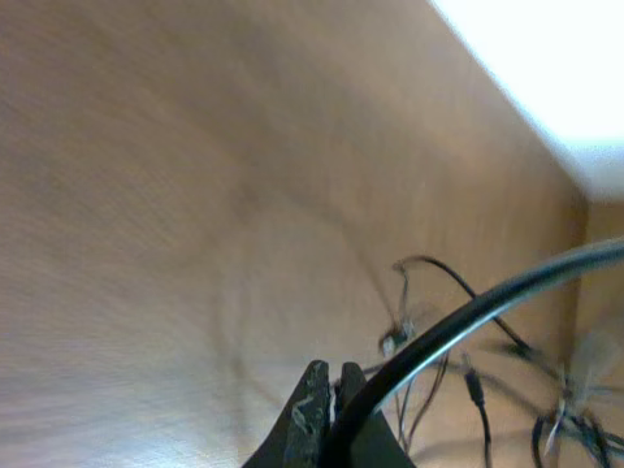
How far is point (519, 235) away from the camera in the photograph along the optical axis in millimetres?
655

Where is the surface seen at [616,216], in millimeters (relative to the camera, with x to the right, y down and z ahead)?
(707, -41, 923)

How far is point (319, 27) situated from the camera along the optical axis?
1.117 ft

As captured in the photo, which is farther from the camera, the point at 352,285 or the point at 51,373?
the point at 352,285

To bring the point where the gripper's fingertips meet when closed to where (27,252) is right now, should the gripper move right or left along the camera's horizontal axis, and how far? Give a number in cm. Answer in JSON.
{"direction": "left", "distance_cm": 14.2}

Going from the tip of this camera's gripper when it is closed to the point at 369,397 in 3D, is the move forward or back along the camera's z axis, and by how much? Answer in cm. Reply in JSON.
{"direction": "back", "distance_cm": 2.3}

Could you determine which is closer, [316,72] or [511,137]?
[316,72]

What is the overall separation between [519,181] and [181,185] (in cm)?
56.4

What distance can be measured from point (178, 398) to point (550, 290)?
747 mm

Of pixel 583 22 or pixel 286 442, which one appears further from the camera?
pixel 583 22

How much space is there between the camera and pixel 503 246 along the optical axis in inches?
24.01

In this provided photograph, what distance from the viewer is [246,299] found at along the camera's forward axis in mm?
299

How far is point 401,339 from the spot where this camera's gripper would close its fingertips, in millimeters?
355

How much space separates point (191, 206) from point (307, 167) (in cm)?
10.4

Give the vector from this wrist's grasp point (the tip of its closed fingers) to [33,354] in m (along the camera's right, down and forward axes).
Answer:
(-0.142, 0.025, 0.119)

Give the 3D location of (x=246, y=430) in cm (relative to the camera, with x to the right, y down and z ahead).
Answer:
(-4.6, 13.9, 30.2)

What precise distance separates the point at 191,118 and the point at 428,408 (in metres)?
0.398

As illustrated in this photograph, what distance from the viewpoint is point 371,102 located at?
38.7 centimetres

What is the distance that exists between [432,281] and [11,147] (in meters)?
0.395

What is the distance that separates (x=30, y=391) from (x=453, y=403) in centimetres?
45.5

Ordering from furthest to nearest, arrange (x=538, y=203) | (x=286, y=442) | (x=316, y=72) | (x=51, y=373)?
(x=538, y=203)
(x=316, y=72)
(x=51, y=373)
(x=286, y=442)

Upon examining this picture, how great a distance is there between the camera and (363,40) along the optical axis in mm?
378

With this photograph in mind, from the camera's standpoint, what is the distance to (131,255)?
24.5cm

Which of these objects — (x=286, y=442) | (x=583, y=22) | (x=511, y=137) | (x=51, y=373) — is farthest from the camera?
(x=511, y=137)

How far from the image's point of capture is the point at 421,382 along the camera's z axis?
462mm

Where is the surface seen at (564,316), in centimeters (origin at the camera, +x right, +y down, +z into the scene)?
(53.7, 17.6, 85.5)

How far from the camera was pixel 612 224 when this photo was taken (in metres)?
0.924
